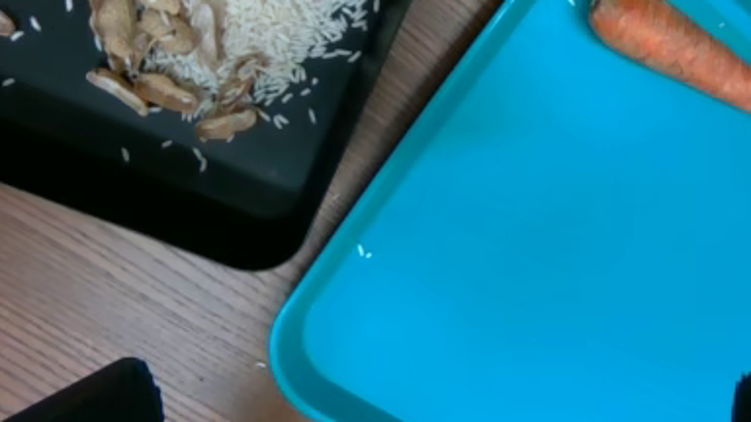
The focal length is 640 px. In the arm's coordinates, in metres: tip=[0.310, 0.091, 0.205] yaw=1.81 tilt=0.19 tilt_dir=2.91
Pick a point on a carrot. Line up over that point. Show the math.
Carrot: at (644, 28)
Spot straight below the gripper: (407, 114)
Error right in the image: about 0.100 m
Error up in the image: about 0.042 m
Image right, in the arm's axes = (cos(yaw), sin(yaw)) = (cos(1.81), sin(1.81)) = (-0.237, 0.972)
Image up, in the arm's axes = (-sin(yaw), cos(yaw)) = (-0.972, -0.237)
Move = error right * image right + error up * image up = 0.100 * (-0.237, 0.972) + 0.042 * (-0.972, -0.237) = (-0.065, 0.087) m
Target = tip + move = (0.310, 0.091) + (-0.065, 0.087) = (0.245, 0.178) m
Length of the move = sqrt((-0.065)^2 + 0.087^2) = 0.109 m
Already lined up (within 0.02 m)? 0.109 >= 0.02, so no
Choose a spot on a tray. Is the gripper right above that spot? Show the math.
Tray: at (609, 247)
Spot straight below the gripper: (407, 114)
Error right in the image: about 0.102 m
Error up in the image: about -0.070 m
Image right, in the arm's axes = (cos(yaw), sin(yaw)) = (cos(1.81), sin(1.81)) = (-0.237, 0.972)
Image up, in the arm's axes = (-sin(yaw), cos(yaw)) = (-0.972, -0.237)
Move = error right * image right + error up * image up = 0.102 * (-0.237, 0.972) + (-0.070) * (-0.972, -0.237) = (0.044, 0.116) m
Target = tip + move = (0.310, 0.091) + (0.044, 0.116) = (0.354, 0.207) m
Length of the move = sqrt(0.044^2 + 0.116^2) = 0.124 m
Lined up (within 0.02 m)? 0.124 >= 0.02, so no
